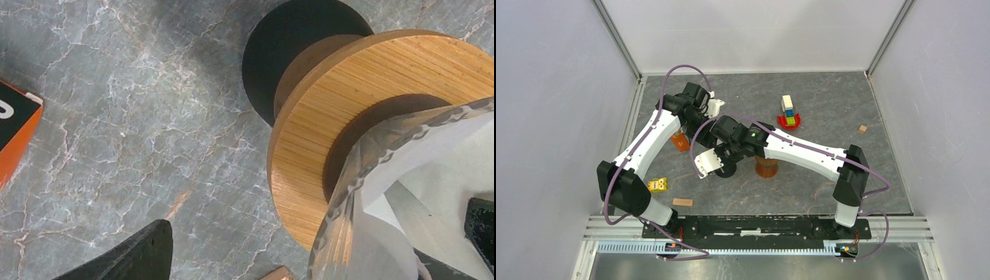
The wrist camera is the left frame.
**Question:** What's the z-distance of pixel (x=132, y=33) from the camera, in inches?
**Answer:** I'd say 10 in.

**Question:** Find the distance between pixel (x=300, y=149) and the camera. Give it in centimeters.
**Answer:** It's 15 cm away.

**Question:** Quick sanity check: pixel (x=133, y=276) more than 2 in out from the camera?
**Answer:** yes

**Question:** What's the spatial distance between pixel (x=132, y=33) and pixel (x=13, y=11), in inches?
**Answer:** The distance is about 3 in.

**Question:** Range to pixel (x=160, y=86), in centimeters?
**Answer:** I'd estimate 28 cm.

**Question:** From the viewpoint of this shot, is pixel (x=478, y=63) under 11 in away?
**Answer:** yes

